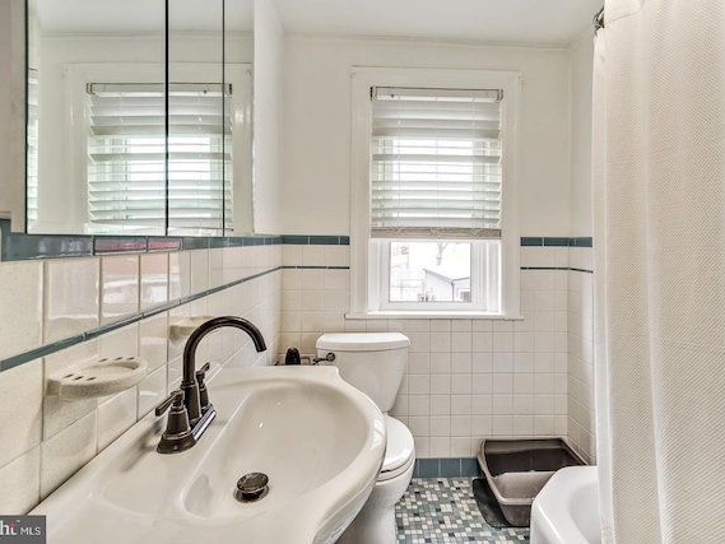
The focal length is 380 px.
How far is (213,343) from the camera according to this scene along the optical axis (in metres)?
1.03

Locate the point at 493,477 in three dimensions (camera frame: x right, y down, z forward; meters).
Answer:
(0.65, 1.02, 1.87)

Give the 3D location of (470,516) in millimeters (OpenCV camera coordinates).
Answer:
(494, 1114, 1724)

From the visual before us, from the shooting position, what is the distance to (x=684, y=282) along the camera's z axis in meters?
0.73

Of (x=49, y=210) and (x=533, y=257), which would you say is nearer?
(x=49, y=210)

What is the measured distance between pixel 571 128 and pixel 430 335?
1321 millimetres

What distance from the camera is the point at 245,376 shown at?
3.35ft

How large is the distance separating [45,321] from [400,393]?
1.70m

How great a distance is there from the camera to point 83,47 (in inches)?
22.8

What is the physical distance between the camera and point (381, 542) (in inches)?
54.3

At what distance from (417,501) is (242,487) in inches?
54.7

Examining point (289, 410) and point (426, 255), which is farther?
point (426, 255)

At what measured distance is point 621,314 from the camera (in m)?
0.84

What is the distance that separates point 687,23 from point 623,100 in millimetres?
159

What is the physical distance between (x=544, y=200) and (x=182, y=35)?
1792mm

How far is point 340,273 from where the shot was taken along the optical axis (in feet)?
6.54

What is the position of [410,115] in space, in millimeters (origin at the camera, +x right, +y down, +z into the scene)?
(252, -815, 1973)

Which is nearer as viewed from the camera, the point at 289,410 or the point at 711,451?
the point at 711,451

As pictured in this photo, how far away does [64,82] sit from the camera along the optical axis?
54 cm

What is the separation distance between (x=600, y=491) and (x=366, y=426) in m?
0.64

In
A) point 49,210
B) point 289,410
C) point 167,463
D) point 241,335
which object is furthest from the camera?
point 241,335

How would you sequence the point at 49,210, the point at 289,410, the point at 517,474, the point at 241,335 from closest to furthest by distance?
the point at 49,210, the point at 289,410, the point at 241,335, the point at 517,474

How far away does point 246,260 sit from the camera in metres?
1.37
